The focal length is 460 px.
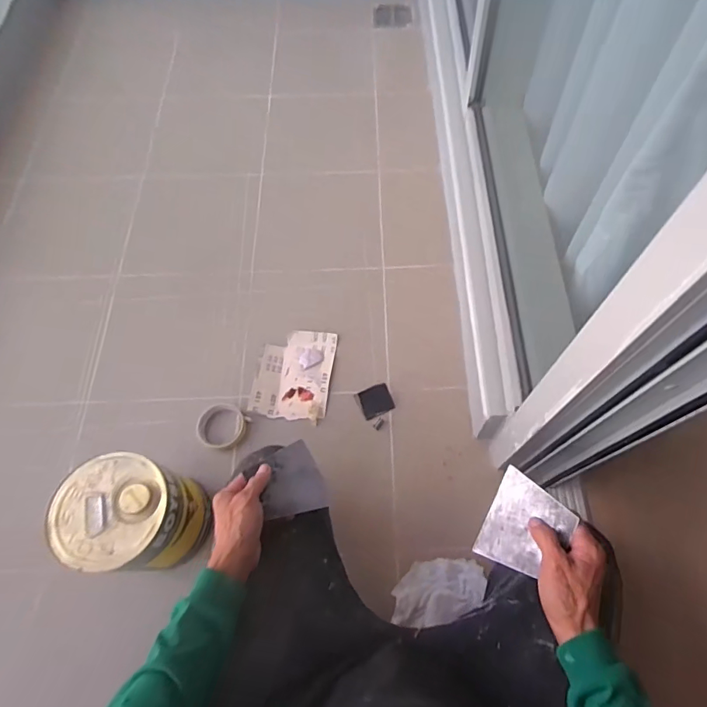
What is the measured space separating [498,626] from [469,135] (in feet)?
2.927

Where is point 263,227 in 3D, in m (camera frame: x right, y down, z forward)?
(-0.209, -0.297, 1.119)

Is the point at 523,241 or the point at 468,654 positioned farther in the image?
the point at 523,241

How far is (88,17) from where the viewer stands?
1.389m

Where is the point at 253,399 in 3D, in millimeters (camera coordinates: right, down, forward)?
(-190, 90, 924)

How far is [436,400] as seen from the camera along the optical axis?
899mm

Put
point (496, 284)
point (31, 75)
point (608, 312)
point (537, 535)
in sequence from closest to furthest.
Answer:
point (608, 312), point (537, 535), point (496, 284), point (31, 75)

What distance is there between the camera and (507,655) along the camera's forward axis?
0.521m

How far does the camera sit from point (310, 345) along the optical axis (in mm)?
975

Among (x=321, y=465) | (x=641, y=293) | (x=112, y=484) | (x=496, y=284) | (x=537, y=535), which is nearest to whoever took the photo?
(x=641, y=293)

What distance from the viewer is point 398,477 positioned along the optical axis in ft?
2.815

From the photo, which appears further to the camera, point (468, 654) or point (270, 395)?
point (270, 395)

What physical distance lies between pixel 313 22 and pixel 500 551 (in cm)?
154.3

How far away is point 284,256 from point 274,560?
0.713 meters

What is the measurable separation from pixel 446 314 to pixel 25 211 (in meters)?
0.996

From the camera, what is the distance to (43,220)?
1.138 metres

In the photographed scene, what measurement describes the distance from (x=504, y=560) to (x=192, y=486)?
511 mm

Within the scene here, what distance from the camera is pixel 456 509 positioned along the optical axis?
82.8cm

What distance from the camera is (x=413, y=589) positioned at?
0.774 meters

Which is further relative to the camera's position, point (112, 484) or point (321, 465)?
point (321, 465)

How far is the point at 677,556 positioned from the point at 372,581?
1.627 feet

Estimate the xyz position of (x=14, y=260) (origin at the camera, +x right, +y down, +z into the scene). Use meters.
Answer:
(-0.740, -0.205, 1.094)

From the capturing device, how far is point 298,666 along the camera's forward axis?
511 millimetres
